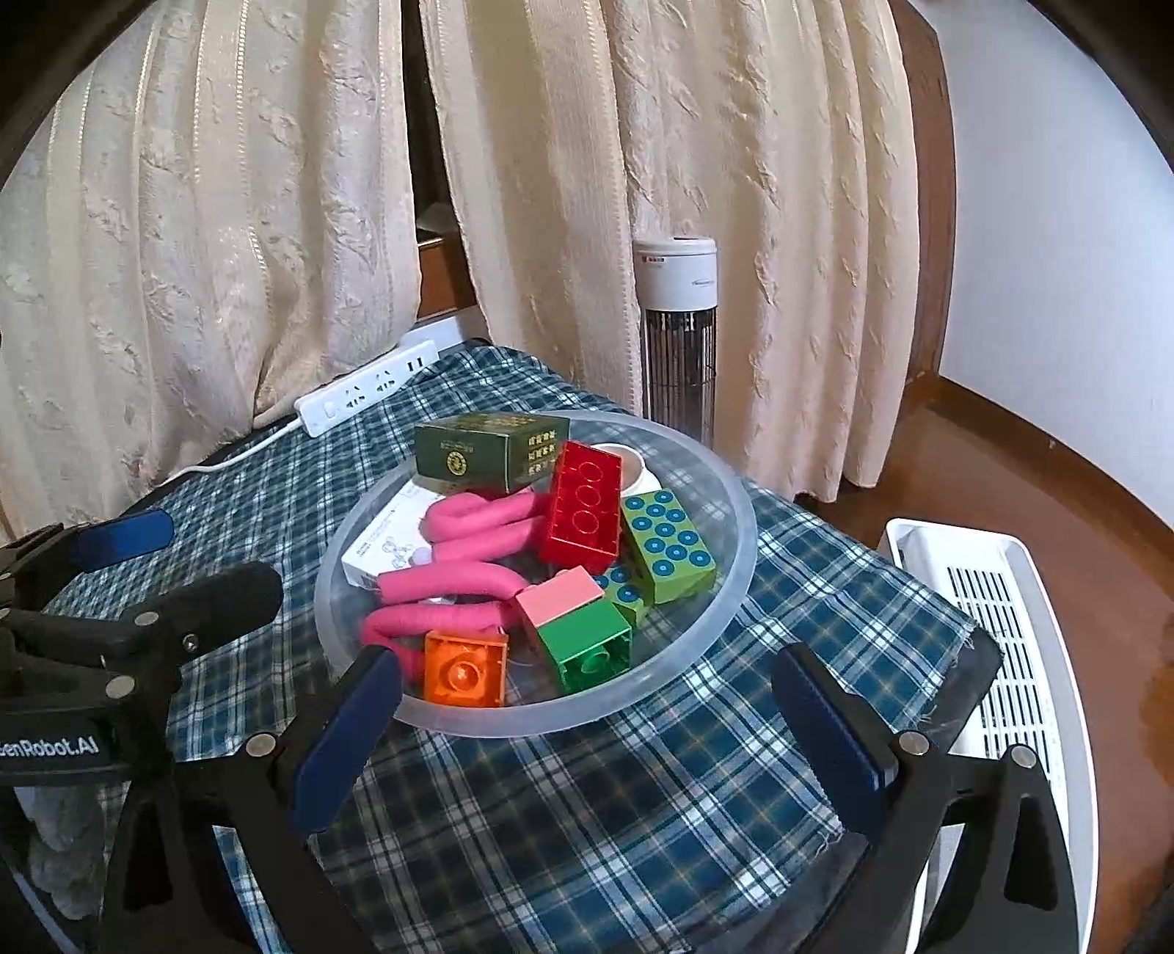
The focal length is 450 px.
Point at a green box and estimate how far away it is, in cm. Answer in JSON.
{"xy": [588, 643], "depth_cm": 16.1}
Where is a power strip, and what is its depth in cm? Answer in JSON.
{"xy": [336, 402], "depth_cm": 43.8}
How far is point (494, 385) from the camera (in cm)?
45.1
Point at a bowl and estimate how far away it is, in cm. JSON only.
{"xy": [527, 707], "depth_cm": 14.0}
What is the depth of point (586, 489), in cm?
21.6
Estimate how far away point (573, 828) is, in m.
0.13
